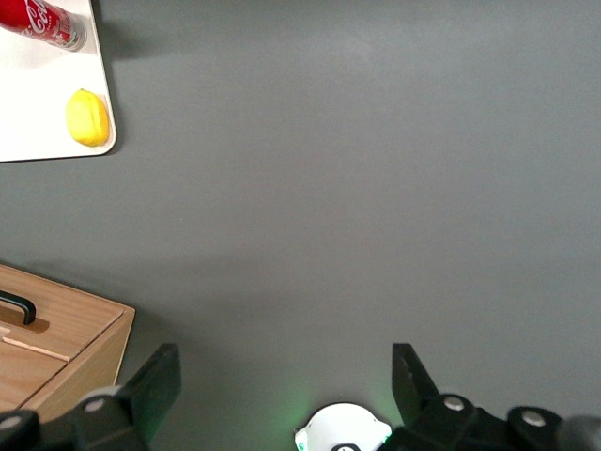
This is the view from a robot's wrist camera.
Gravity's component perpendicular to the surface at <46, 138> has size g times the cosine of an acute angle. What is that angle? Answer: 0°
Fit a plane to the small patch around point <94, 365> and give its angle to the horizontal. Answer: 87°
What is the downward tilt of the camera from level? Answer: 77°
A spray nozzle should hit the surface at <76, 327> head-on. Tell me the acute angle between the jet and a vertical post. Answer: 89°
